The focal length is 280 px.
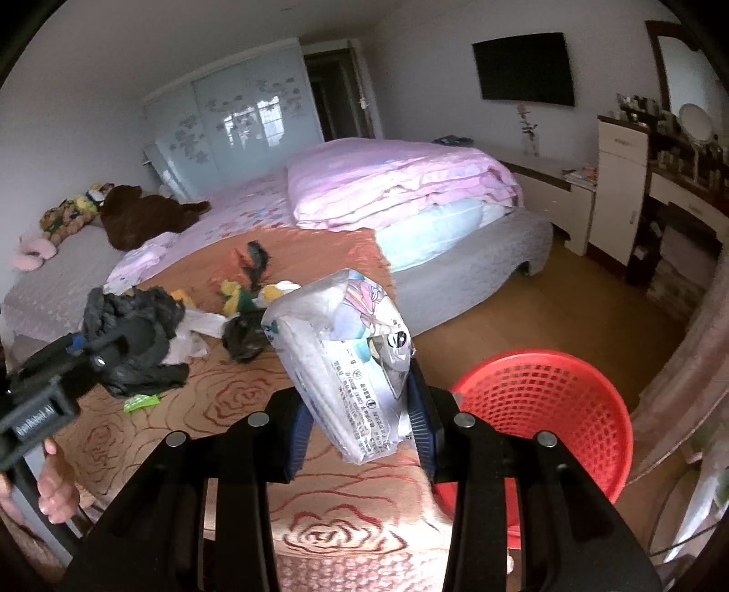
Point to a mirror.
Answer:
(675, 160)

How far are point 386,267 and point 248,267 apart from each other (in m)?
0.20

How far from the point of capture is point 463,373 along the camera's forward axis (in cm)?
88.8

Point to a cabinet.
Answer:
(620, 182)

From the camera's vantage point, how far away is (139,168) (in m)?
2.18

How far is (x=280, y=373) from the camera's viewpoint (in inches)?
9.88

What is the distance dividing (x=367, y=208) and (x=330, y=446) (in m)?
0.79

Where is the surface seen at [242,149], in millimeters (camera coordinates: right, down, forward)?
(-1587, -2008, 3092)

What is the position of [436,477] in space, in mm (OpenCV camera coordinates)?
(20, 48, 64)

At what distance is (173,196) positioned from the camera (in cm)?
297.1

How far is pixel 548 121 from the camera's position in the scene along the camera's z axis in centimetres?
128.2

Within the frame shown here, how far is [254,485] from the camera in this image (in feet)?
0.17

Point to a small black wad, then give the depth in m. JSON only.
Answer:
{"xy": [244, 339], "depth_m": 0.239}

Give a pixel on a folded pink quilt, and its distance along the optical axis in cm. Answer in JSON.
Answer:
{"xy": [401, 182], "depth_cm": 86.2}

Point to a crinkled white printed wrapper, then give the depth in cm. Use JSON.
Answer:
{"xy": [351, 364], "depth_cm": 9.1}

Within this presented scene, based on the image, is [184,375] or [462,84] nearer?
[184,375]

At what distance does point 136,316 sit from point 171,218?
173.0cm

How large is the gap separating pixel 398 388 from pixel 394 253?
85.1 cm

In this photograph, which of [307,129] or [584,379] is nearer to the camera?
[584,379]

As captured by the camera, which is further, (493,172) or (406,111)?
(406,111)

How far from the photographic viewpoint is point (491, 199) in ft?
3.25

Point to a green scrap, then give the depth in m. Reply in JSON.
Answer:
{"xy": [141, 402], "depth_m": 0.225}

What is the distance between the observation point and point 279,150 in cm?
326.1
